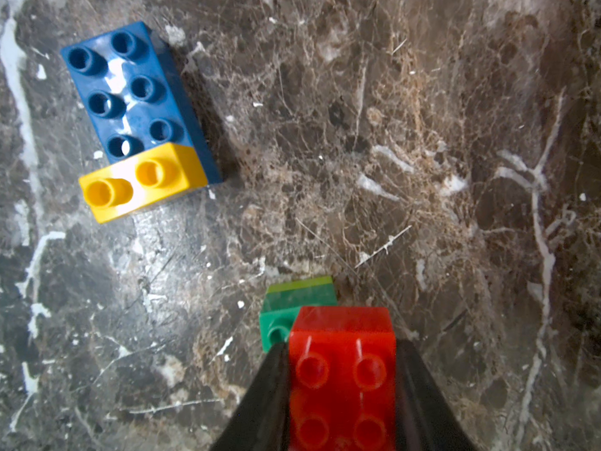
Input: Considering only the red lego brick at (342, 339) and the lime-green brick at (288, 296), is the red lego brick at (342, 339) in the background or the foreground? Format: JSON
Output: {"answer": "the foreground"}
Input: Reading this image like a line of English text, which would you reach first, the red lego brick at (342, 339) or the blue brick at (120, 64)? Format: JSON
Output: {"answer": "the blue brick"}
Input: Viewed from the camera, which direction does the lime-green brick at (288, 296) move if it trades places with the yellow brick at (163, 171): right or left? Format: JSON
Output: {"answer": "left"}
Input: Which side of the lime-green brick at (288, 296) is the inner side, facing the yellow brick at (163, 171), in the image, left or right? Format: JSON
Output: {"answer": "left"}
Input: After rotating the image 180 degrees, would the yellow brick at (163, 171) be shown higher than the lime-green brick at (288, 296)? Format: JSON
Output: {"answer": "no"}
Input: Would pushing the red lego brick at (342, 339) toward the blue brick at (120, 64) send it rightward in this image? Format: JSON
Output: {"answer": "no"}
